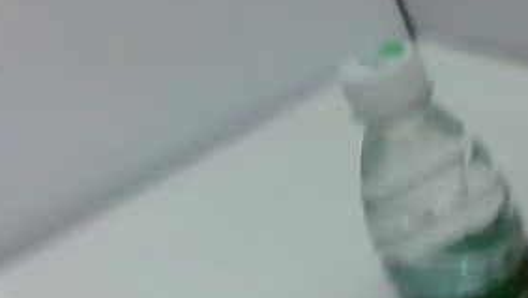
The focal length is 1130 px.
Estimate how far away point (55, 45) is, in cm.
84.0
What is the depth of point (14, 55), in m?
0.829
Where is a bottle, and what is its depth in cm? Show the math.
Position in the image: (446, 229)
Edges: (388, 274), (517, 212)
Size in pixels = sqrt((517 - 388)**2 + (274 - 212)**2) = 143 px
Physical size ~ 5.7 cm
Depth = focal length * physical size / size in pixels = 1130 * 5.7 / 143 = 45.0 cm
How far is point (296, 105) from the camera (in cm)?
93.0
